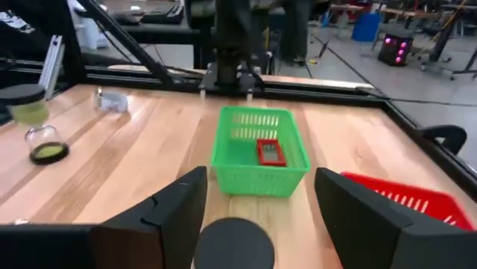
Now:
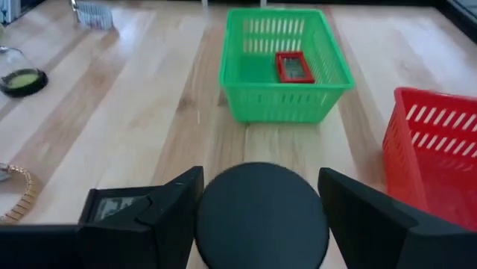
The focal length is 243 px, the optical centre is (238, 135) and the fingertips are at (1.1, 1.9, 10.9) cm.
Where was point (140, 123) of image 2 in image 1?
[142, 192]
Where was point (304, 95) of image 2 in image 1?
[275, 175]
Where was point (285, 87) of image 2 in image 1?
[260, 168]
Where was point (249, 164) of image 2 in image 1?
[233, 219]
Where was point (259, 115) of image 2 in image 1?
[241, 189]
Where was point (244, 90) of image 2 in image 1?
[230, 169]
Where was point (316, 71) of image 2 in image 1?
[287, 156]
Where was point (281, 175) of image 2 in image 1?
[257, 230]
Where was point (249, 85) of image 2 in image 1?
[234, 166]
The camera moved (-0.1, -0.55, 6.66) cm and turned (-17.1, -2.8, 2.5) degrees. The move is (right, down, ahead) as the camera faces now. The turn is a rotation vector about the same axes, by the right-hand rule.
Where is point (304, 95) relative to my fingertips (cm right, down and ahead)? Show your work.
In image 1: (275, 175)
Lens distortion: small
Without the rotation = (275, 175) rotated by (17.1, 2.8, -2.5) degrees = (287, 100)
Shift in x = 287 - 304 = -17 px
Pixels from centre = 287 - 238 = 49 px
Depth = (focal length * move right - pixels from centre * move ahead) / shift = (243 * (-0.1) - 49 * 6.66) / (-17) = (-24.3 - 326.34) / (-17) = -350.64 / (-17) = 20.6 cm
Right of the camera = (x - centre x) * depth / focal length = (304 - 238) * 20.6 / 243 = 5.6 cm
Down from the camera = (y - centre y) * depth / focal length = (95 - 135) * 20.6 / 243 = -3.4 cm
From the fingertips = (right, down, depth) - fingertips = (5.6, -3.4, 20.6) - (1.1, 1.9, 10.9) = (4.5, -5.3, 9.7) cm
Between the fingers? no
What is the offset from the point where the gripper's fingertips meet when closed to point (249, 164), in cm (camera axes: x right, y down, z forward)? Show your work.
In image 1: (233, 219)
Lens distortion: small
Without the rotation = (233, 219) rotated by (17.1, 2.8, -2.5) degrees = (247, 143)
Shift in y = 143 - 164 = -21 px
Pixels from centre = 143 - 135 = 8 px
Depth = (focal length * move down - pixels from centre * move ahead) / shift = (243 * (-0.55) - 8 * 6.66) / (-21) = (-133.65 - 53.28) / (-21) = -186.93 / (-21) = 8.9 cm
Right of the camera = (x - centre x) * depth / focal length = (249 - 238) * 8.9 / 243 = 0.4 cm
Down from the camera = (y - centre y) * depth / focal length = (164 - 135) * 8.9 / 243 = 1.1 cm
From the fingertips = (right, down, depth) - fingertips = (0.4, 1.1, 8.9) - (1.1, 1.9, 10.9) = (-0.7, -0.8, -2.0) cm
Between the fingers? maybe
